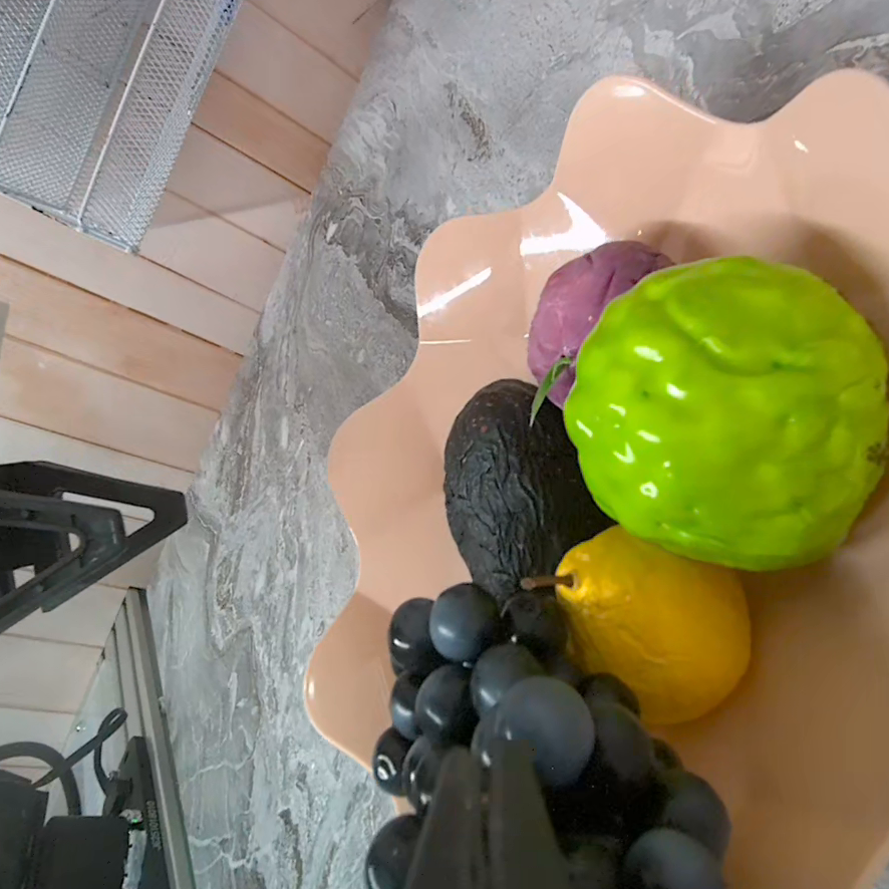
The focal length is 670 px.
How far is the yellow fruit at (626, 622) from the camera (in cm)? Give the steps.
Real size ≈ 4.9 cm
Opposite edges: (557, 596), (746, 669)
Apparent size = √((746 − 557)² + (669 − 596)²) = 203 px
Depth = focal length × real size / apparent size = 670 × 4.9 / 203 = 16.2 cm
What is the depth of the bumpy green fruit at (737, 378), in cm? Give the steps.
Real size ≈ 6.6 cm
Opposite edges: (697, 559), (764, 261)
Apparent size = √((764 − 697)² + (559 − 261)²) = 305 px
Depth = focal length × real size / apparent size = 670 × 6.6 / 305 = 14.5 cm
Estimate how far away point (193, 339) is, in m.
0.73
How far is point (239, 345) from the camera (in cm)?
75.5
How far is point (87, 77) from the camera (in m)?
0.54
